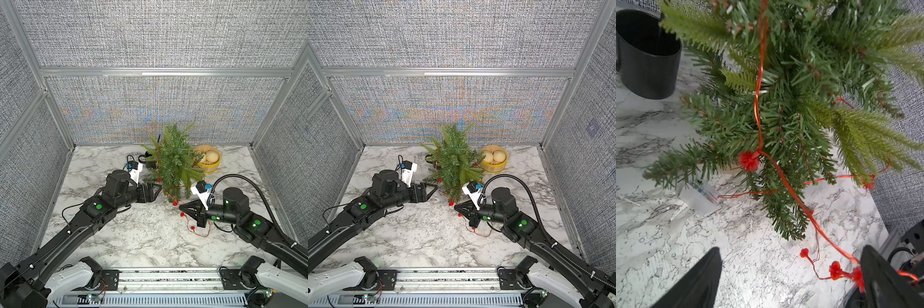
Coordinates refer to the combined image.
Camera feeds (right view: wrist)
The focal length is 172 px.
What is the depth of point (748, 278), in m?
0.301
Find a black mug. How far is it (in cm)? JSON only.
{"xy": [647, 58], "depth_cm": 24.3}
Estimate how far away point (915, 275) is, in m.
0.153
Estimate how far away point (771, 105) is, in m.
0.167
